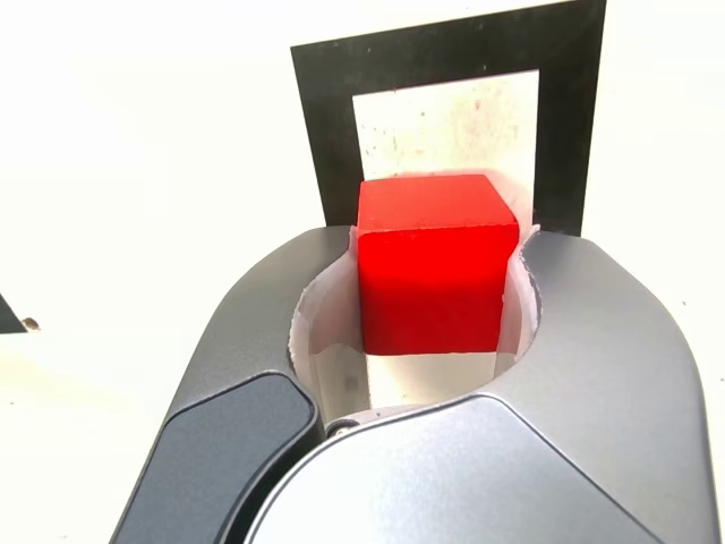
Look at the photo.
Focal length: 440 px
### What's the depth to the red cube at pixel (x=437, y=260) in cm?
It's about 10.6 centimetres away.

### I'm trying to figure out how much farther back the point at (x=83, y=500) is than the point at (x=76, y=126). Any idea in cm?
by 14.1 centimetres

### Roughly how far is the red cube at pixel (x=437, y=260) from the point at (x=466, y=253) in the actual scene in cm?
About 0.7 centimetres.

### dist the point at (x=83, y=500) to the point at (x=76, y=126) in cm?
27.2 centimetres

